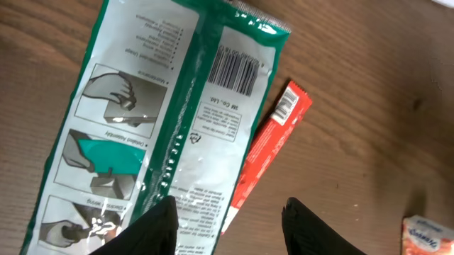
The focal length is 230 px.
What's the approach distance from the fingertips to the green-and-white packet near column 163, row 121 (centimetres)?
About 8.2 cm.
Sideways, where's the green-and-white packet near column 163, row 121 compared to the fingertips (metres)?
0.047 m left.
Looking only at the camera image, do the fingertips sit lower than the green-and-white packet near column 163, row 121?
Yes.
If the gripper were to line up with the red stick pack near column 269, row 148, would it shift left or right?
From what I can see, right.
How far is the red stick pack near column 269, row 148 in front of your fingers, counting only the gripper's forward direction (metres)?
About 0.108 m along the axis.
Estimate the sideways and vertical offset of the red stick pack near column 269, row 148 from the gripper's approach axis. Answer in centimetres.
Move the gripper 3.8 cm right and 3.6 cm down.
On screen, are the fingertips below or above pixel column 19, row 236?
The fingertips appear above pixel column 19, row 236 in the image.
